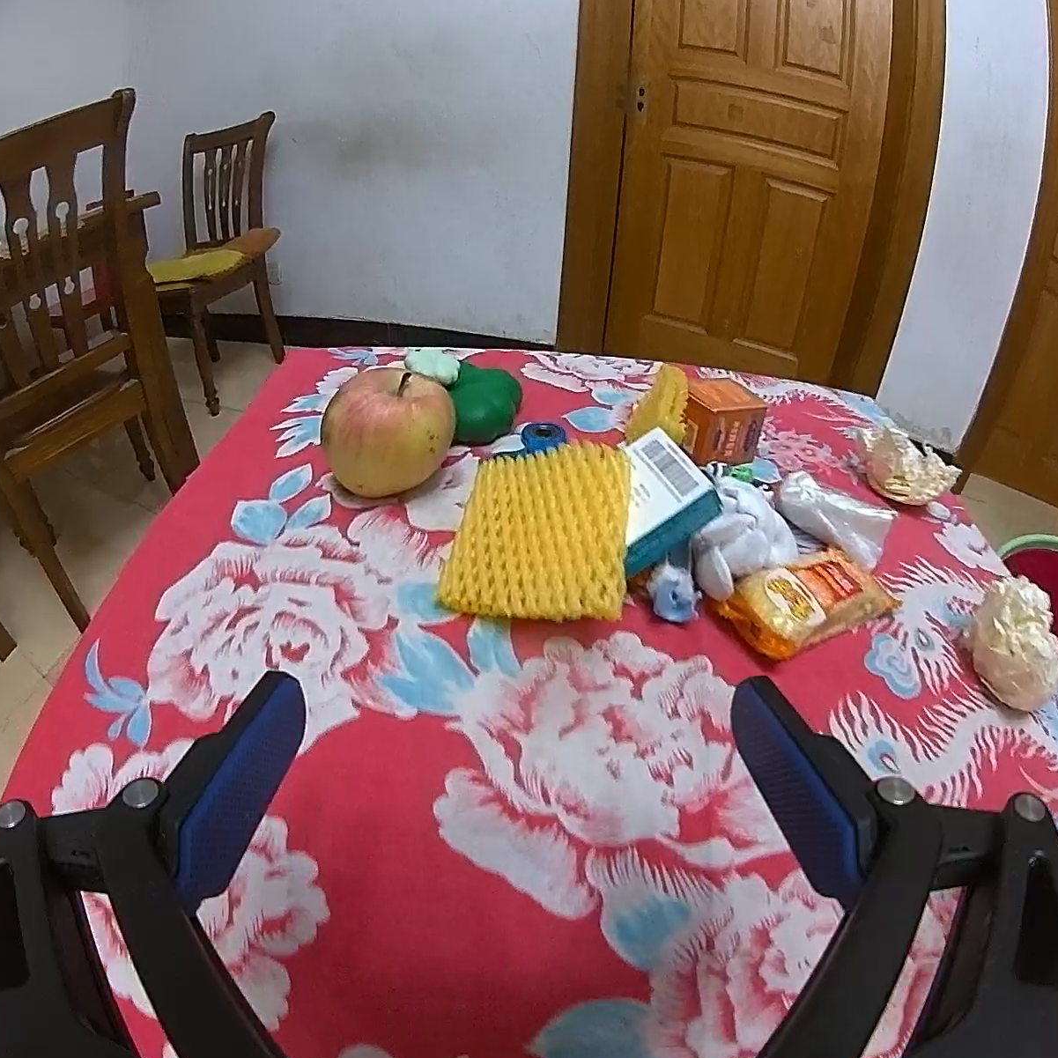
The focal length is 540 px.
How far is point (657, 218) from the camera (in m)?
1.472
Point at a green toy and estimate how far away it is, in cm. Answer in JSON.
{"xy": [485, 397], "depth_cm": 34.6}
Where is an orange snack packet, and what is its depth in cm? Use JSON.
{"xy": [789, 609], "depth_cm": 21.5}
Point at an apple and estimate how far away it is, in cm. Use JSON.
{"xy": [388, 425], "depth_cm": 25.9}
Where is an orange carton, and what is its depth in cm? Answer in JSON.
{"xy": [726, 413], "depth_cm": 31.1}
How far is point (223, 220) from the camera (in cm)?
143.8
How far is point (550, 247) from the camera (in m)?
1.401
